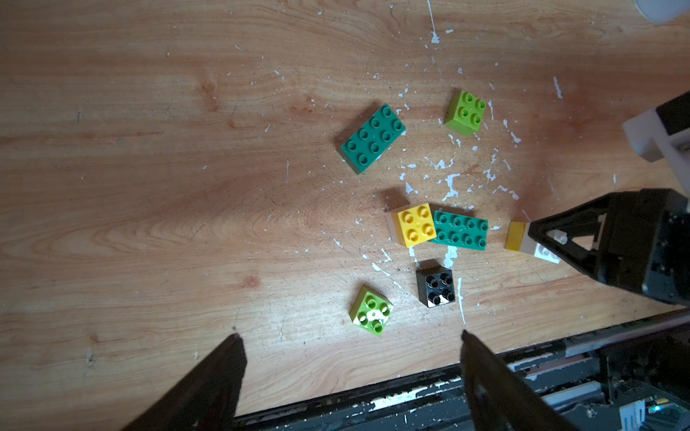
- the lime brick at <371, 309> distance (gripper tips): 5.6 inches.
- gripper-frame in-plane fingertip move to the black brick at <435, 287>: 3.4 inches right and 3.4 inches down.
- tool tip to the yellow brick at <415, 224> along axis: 5.2 inches.
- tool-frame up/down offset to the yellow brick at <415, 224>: 0.9 inches down.
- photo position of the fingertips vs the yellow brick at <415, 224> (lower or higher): Lower.
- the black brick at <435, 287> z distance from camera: 9.6 inches.
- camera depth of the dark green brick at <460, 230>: 10.0 inches.
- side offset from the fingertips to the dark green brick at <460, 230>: 4.6 inches right.
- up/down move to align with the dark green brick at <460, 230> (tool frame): 1.8 inches down.
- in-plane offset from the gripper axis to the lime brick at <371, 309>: 0.8 inches right and 3.7 inches down.
